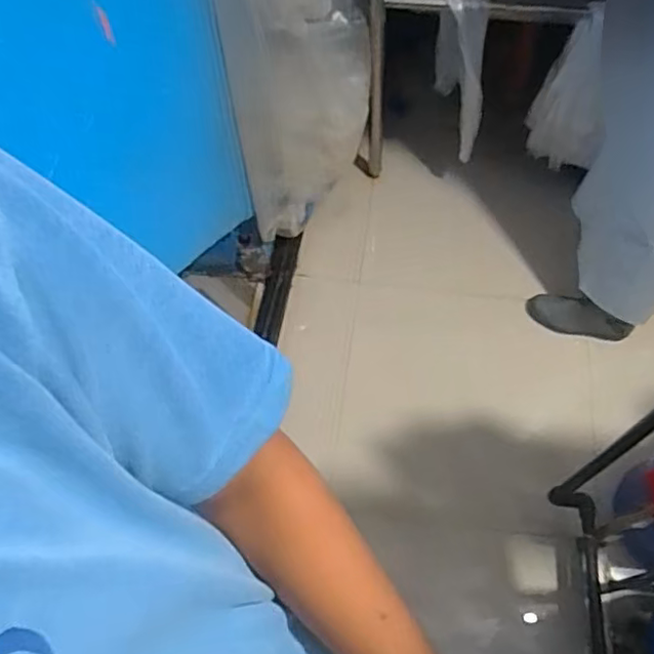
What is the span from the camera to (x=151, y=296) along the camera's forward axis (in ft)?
0.84

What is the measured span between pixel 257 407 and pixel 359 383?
4.655 ft

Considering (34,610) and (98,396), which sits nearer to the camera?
(34,610)

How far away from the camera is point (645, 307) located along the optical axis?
133.0 cm

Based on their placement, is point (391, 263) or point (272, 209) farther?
point (391, 263)

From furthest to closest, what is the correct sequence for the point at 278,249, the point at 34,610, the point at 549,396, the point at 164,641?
the point at 549,396 > the point at 278,249 > the point at 164,641 > the point at 34,610

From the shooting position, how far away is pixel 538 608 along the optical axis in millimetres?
1256

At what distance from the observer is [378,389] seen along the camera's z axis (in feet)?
5.63

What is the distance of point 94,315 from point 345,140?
1.21m

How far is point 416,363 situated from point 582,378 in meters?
0.44

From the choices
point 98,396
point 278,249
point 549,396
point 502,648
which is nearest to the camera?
point 98,396

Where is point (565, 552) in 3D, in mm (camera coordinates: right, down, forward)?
(499, 470, 1266)

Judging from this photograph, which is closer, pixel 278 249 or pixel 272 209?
pixel 272 209

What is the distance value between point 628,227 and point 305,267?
77.7 centimetres

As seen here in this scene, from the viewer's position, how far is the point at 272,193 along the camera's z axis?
4.296 feet

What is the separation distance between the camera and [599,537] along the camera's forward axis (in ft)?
3.90

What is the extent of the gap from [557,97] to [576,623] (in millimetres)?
1133

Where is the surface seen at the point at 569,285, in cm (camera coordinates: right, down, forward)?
(66.1, -11.4, 163.9)

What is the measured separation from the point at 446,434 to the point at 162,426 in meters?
1.19

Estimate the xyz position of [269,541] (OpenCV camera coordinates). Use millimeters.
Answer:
(-33, 125, 371)

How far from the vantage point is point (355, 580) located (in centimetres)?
37.2

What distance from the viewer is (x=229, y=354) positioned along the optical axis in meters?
0.30

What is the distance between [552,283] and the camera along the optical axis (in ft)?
5.46
